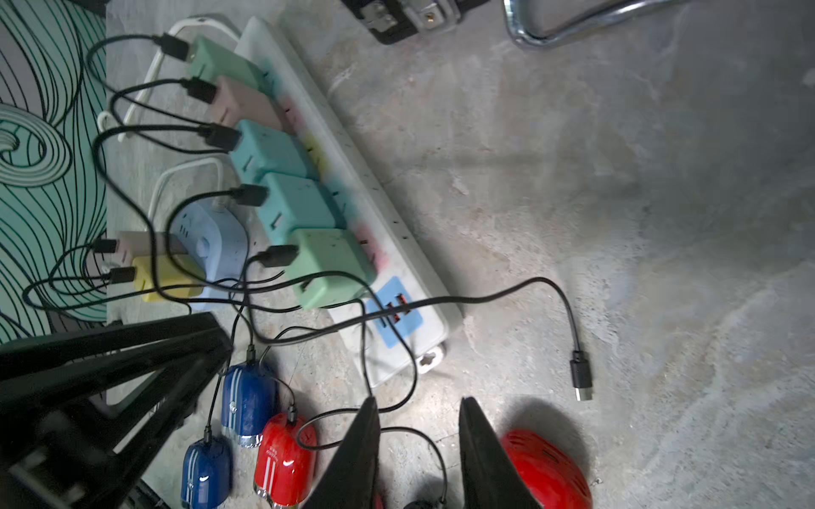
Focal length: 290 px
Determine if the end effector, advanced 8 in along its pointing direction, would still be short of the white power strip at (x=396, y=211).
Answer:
No
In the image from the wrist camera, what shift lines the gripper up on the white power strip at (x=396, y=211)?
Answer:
0.6 in left and 0.6 in up
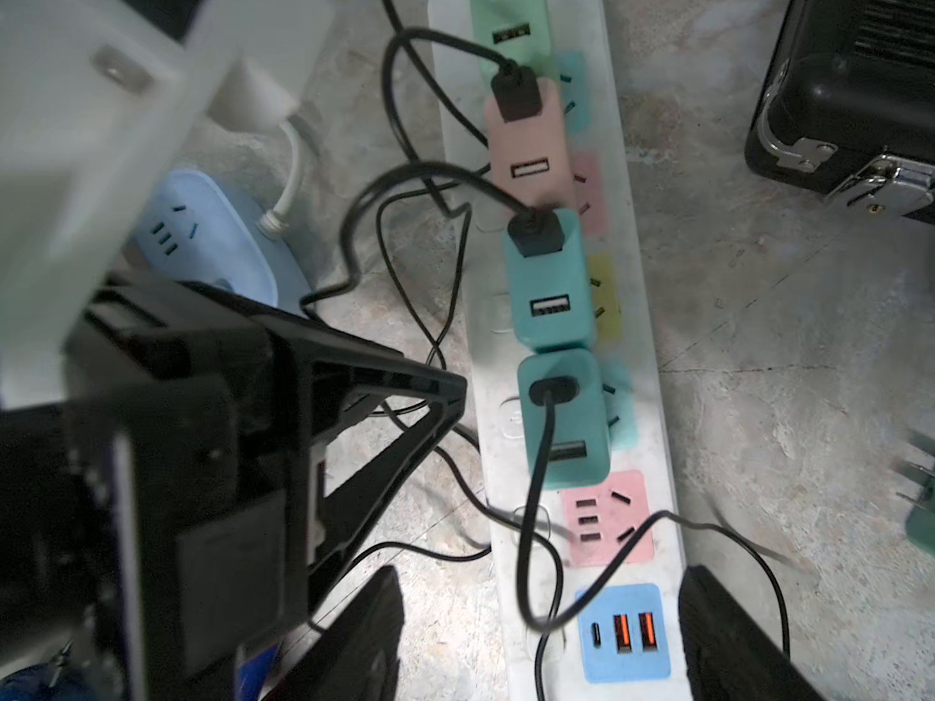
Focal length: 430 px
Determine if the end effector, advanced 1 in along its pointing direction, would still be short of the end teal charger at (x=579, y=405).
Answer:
Yes
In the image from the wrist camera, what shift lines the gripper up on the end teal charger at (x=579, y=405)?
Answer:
0.5 in right and 0.5 in up
